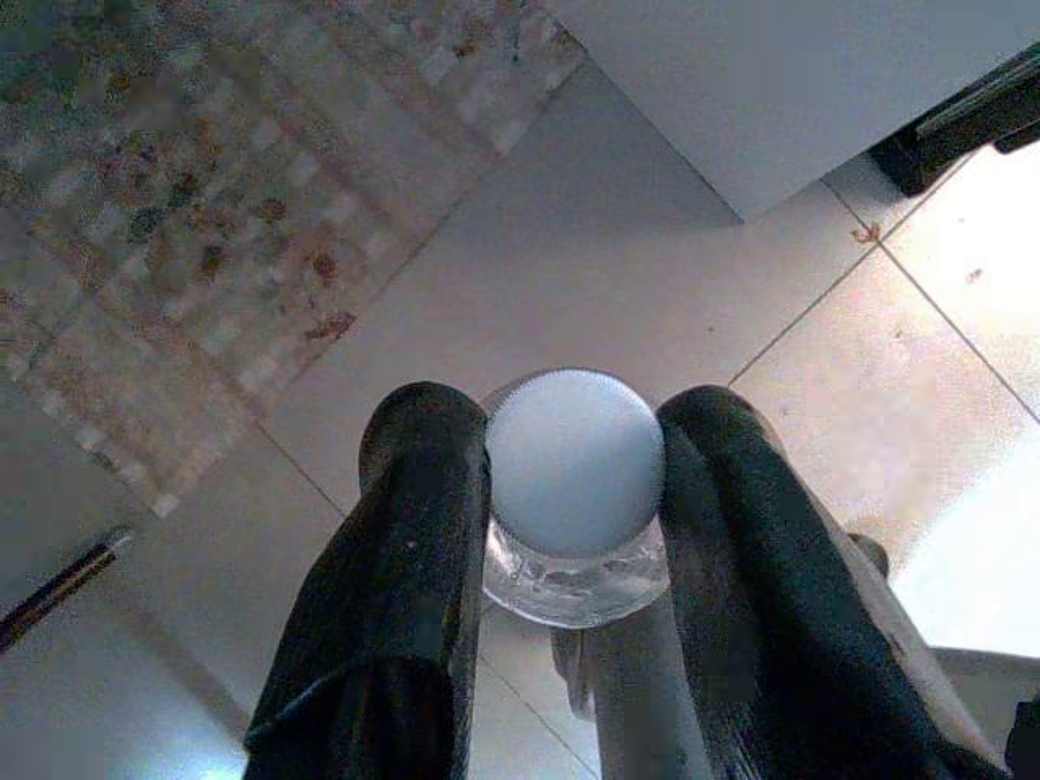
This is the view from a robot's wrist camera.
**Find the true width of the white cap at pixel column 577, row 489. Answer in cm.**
It measures about 2.5 centimeters.

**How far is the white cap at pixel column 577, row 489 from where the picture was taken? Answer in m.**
0.094 meters, roughly.

